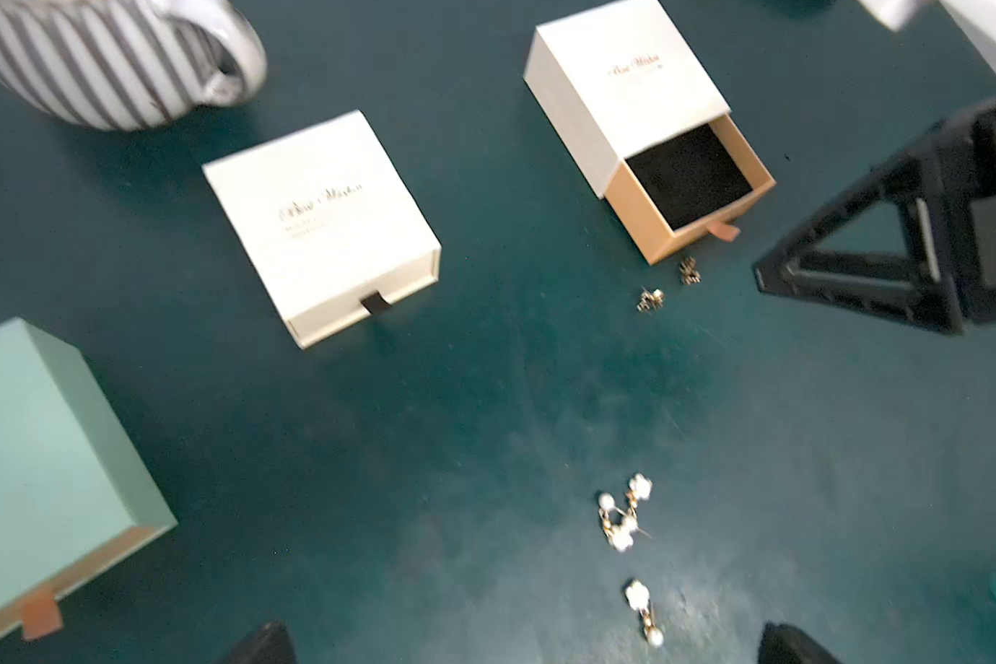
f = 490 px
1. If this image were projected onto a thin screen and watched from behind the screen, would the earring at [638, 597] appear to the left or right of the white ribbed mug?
left
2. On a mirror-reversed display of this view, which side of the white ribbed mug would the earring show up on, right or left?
left
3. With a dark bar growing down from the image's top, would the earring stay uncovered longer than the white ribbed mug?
yes
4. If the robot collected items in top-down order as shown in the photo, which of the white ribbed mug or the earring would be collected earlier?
the white ribbed mug
